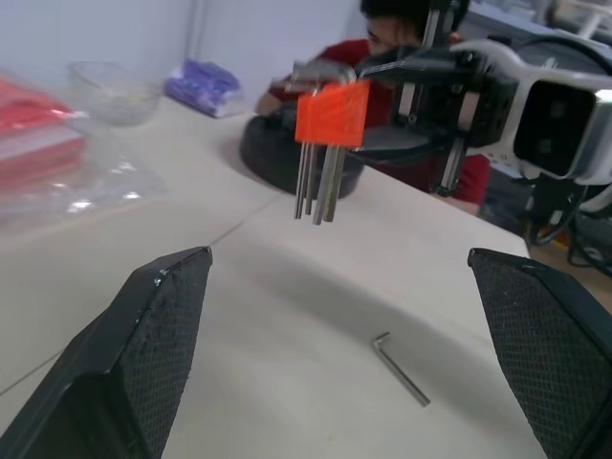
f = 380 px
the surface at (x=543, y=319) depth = 7.1 cm.
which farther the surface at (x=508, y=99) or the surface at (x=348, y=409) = The surface at (x=348, y=409).
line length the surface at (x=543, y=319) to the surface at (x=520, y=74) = 15.6 cm.
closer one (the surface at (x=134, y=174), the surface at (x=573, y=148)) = The surface at (x=573, y=148).
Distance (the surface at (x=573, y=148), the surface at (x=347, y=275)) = 26.1 cm.
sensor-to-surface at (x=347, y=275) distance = 40.2 cm.
